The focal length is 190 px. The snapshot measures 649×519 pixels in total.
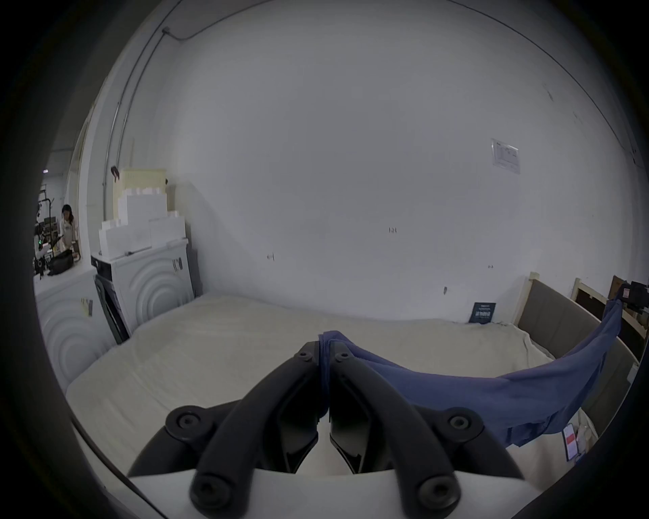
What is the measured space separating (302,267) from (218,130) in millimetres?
1058

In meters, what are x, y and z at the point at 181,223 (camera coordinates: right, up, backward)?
(-0.965, 0.245, -1.033)

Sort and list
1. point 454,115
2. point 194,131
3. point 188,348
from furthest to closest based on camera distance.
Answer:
point 194,131
point 454,115
point 188,348

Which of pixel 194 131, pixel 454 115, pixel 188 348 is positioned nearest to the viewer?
pixel 188 348

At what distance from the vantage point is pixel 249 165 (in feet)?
3.134

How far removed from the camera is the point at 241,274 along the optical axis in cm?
114.2

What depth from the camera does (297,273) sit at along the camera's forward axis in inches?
41.39

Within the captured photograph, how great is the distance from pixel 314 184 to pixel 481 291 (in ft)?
3.610

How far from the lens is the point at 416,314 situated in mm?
956

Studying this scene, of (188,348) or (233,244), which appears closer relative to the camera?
(188,348)

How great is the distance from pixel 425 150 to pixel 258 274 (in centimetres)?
114.3

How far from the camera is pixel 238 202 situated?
1.027 meters

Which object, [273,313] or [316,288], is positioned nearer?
[273,313]

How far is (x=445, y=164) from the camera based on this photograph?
0.744 meters

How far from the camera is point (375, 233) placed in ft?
2.989

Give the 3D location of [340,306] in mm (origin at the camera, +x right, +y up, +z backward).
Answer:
(87, -261, -1041)

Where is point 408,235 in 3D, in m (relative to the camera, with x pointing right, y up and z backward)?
(0.406, 0.123, -0.877)

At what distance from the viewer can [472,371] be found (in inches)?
20.24

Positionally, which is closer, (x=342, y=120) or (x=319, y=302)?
(x=342, y=120)

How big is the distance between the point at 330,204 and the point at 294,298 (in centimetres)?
56.5

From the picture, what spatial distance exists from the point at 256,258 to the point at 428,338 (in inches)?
39.99

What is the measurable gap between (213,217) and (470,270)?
156.3cm

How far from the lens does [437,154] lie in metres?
0.742
